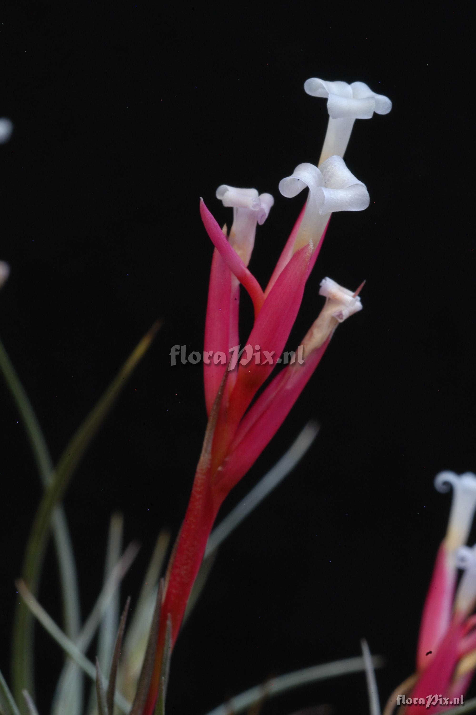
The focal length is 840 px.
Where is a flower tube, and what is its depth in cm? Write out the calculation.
Position in the image: (229, 285)
Edges: (207, 414), (246, 189)
Apparent span = sqrt((246 - 207)^2 + (414 - 189)^2) = 228 px
True span: about 2.3 cm
Distance = focal length * true span / apparent span = 840 * 2.3 / 228 = 8.5 cm
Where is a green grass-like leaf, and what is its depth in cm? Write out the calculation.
Position in the image: (49, 509)
Edges: (15, 692), (158, 323)
Apparent span = sqrt((158 - 15)^2 + (692 - 323)^2) = 396 px
True span: about 4.5 cm
Distance = focal length * true span / apparent span = 840 * 4.5 / 396 = 9.5 cm
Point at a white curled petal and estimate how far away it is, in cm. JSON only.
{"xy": [341, 188], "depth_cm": 7.8}
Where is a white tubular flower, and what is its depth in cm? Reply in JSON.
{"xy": [323, 196], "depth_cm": 7.7}
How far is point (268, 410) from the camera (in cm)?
8.1
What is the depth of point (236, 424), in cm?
8.2
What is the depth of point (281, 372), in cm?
8.2
